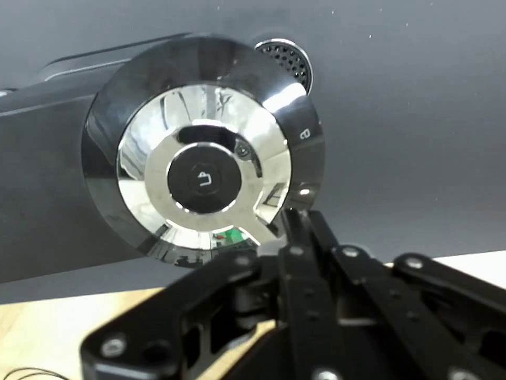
is the round black button near (x=203, y=173) over 6.7 cm wide
Answer yes or no. No
Tell me how far into the scene the round black button near (x=203, y=173) sits, measured from the camera. Reply in plain English. Depth: 20.6 cm.
